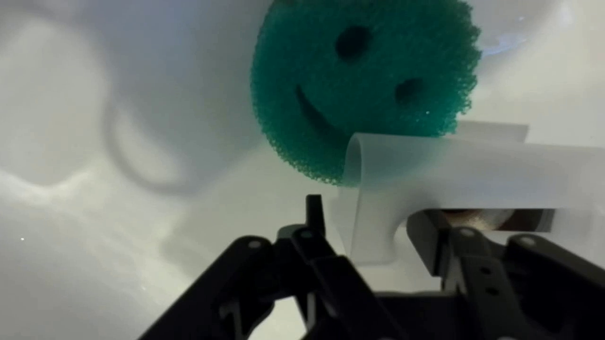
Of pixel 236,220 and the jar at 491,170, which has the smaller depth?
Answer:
the jar at 491,170
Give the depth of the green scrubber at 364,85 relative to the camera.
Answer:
about 0.144 metres
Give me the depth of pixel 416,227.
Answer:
about 0.155 metres
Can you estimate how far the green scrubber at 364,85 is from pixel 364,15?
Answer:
about 0.027 metres
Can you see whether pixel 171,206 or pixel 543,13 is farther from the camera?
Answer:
pixel 171,206
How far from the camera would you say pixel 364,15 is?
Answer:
about 0.130 metres
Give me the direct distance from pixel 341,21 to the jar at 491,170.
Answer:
about 0.089 metres
